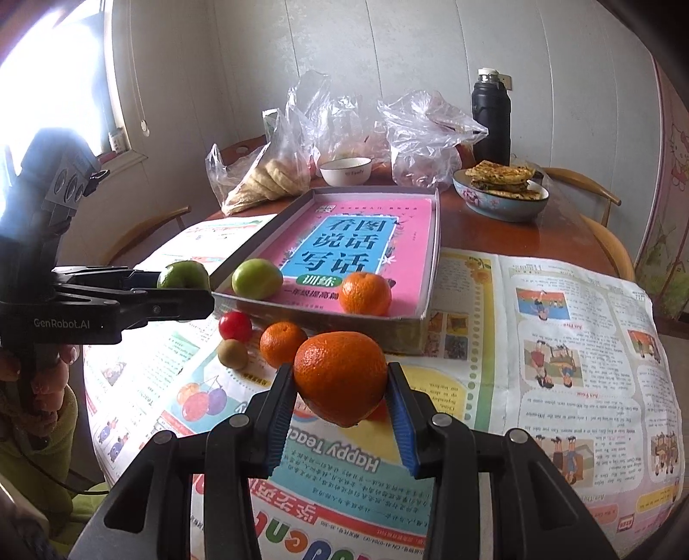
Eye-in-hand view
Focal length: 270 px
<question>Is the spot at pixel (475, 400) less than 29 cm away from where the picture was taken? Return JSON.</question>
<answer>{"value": true}</answer>
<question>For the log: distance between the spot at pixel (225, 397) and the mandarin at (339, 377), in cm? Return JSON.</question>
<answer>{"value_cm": 13.8}</answer>
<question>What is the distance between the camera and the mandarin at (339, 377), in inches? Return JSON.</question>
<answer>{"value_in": 3.9}</answer>
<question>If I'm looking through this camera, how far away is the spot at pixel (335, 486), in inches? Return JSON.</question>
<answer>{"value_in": 5.2}</answer>
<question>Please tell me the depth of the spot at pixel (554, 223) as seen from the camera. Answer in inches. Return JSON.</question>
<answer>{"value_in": 13.7}</answer>
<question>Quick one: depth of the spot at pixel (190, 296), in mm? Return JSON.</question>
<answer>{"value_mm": 137}</answer>
